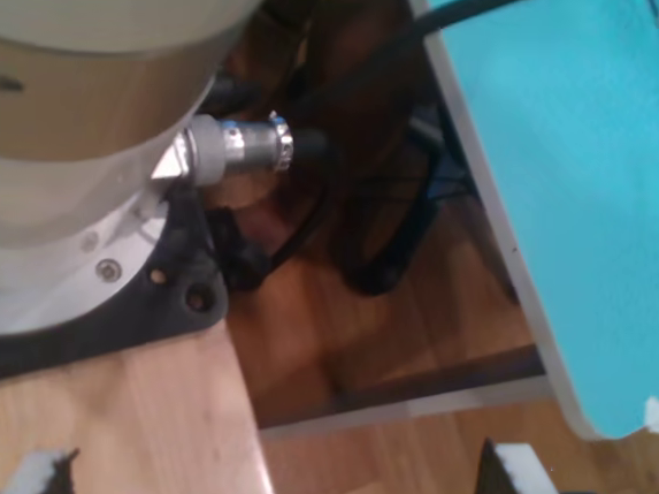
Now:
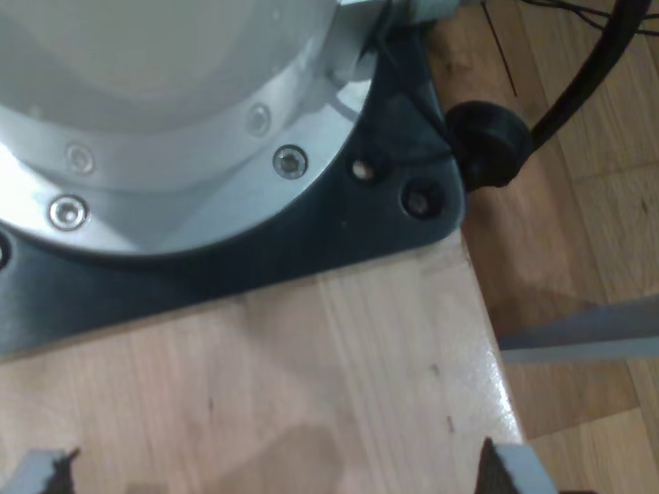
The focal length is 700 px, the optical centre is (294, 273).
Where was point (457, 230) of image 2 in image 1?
[222, 320]
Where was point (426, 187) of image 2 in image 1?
[201, 290]
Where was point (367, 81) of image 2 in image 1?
[162, 218]
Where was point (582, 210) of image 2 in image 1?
[331, 308]
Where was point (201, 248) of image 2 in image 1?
[43, 329]
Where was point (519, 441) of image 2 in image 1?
[262, 464]
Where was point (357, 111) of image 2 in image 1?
[156, 238]
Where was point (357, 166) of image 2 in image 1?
[153, 274]
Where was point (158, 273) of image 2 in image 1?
[9, 347]
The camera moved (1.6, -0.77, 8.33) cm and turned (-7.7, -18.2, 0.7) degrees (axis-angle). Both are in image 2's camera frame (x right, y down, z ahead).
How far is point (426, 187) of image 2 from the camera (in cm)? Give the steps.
Same point in image 1: (201, 290)
Lens distortion: small
Without the rotation = (201, 290) rotated by (7.7, 18.2, -0.7) degrees = (425, 194)
Disparity in y = 194 − 187 = 7 px, too small to triangulate
Depth ≈ 18.9 cm
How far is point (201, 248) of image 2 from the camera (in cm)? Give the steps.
Same point in image 1: (43, 329)
Lens distortion: small
Without the rotation = (43, 329) rotated by (7.7, 18.2, -0.7) degrees = (276, 235)
Disparity in x = 276 − 201 = 75 px
Pixels from centre = 276 − 294 = -18 px
Depth = (focal length × move right − pixels from centre × move ahead) / disparity = (700 × 1.6 − (-18) × 8.33) / 75 = (1120 − (-149.94)) / 75 = 1269.94 / 75 = 16.9 cm
